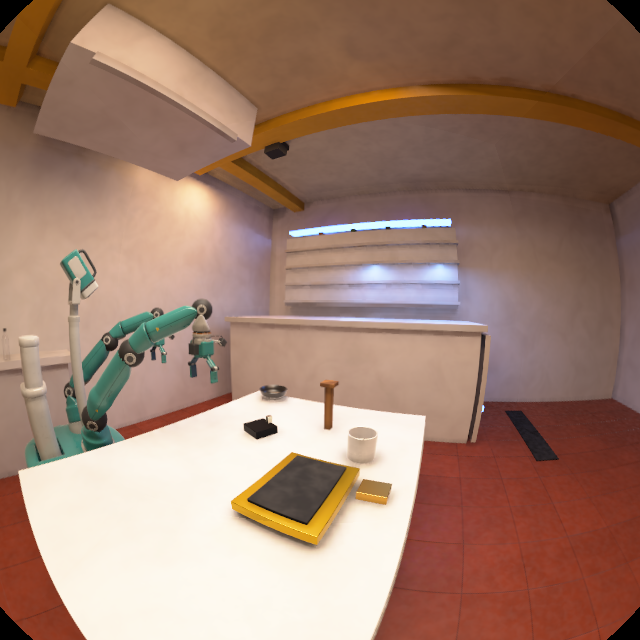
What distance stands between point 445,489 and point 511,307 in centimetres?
268.3

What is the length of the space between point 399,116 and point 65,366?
3434mm

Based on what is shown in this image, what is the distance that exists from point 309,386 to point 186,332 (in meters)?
1.63

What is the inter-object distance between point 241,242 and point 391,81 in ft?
9.91

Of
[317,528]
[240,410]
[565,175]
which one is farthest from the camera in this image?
[565,175]

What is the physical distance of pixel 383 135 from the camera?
218.7cm

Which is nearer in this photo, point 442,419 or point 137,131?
point 137,131

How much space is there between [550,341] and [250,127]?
4.42m

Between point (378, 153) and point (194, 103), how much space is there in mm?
2115

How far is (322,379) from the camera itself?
2618mm

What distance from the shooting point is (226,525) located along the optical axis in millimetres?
387

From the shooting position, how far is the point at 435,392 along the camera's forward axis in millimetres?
2152

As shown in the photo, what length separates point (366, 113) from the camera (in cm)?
171.0

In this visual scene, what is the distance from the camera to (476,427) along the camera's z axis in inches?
77.51

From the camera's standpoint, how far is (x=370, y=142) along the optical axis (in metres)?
2.34

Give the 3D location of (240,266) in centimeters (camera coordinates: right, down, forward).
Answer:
(-120.6, -81.2, 374.9)

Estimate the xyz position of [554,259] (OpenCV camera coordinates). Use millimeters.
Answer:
(3355, -866, 2558)

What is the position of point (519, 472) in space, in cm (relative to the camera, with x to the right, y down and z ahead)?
(158.0, 120.8, 136.5)

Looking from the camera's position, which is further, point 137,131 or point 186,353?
point 186,353

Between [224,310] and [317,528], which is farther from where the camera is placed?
[224,310]

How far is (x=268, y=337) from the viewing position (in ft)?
9.46

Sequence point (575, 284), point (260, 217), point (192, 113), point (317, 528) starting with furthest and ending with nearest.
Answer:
point (260, 217)
point (575, 284)
point (192, 113)
point (317, 528)

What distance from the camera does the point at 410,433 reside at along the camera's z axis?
0.84m
